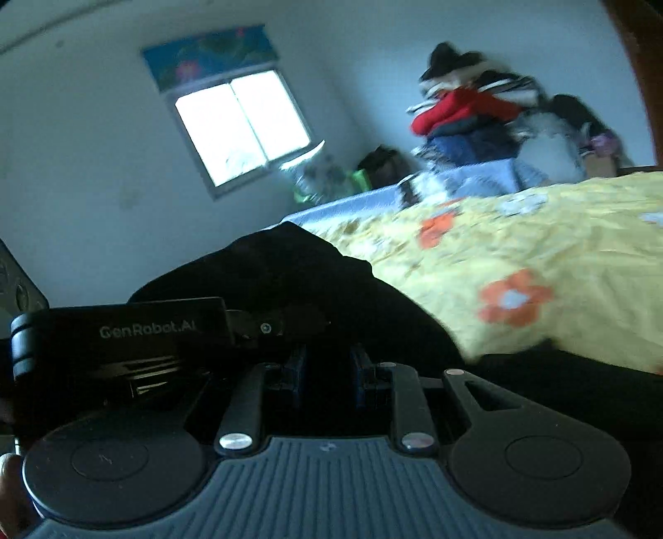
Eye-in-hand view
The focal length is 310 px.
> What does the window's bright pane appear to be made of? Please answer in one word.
Glass
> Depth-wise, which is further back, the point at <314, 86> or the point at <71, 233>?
point at <314, 86>
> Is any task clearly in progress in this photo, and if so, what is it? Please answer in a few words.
No clear task in progress
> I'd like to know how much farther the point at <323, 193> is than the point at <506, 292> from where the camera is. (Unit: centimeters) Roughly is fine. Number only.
197
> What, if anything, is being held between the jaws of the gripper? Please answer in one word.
Nothing
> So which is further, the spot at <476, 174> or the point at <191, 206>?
point at <191, 206>
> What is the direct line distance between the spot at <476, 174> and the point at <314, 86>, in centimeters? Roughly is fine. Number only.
237
